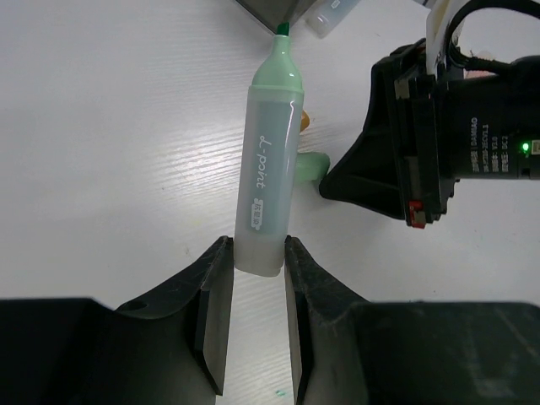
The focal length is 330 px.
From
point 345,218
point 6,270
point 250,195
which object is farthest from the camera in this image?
point 345,218

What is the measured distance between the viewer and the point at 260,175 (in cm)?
13.0

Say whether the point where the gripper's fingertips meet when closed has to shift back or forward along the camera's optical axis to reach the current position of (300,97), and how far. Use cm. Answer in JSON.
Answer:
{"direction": "back", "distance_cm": 2.0}

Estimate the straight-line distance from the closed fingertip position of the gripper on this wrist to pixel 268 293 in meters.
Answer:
0.106

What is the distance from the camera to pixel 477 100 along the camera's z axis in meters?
0.165

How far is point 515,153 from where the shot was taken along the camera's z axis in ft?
0.528

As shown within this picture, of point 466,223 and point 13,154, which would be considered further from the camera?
point 466,223

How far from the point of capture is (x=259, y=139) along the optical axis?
0.128 m

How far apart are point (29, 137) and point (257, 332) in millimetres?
204

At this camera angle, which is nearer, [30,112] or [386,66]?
[386,66]

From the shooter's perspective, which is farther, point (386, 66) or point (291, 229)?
point (291, 229)

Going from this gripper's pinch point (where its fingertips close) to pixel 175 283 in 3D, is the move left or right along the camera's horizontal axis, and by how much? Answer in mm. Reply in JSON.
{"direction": "left", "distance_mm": 21}

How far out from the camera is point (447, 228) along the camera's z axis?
0.308 meters

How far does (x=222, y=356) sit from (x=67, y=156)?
0.188 m

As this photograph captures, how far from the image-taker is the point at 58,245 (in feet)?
0.689

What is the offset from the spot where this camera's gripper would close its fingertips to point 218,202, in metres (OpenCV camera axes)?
(-0.034, -0.020, 0.099)

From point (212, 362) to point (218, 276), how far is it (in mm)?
24

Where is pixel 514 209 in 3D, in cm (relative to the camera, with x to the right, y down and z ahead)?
(25.3, 0.2, 34.1)

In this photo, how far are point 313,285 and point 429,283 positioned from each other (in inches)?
9.49

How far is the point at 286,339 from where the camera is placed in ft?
0.789

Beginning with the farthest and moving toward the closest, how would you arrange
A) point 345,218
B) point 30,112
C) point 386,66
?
1. point 345,218
2. point 30,112
3. point 386,66

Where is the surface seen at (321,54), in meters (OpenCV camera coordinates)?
(0.046, -0.144, 0.310)

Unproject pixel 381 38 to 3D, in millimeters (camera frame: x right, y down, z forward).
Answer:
(114, -175, 340)

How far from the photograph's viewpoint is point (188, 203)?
24.1 cm

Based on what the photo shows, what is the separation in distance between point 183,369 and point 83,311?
0.116 ft

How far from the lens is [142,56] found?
25.6 centimetres

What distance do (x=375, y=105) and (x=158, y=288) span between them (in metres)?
0.164
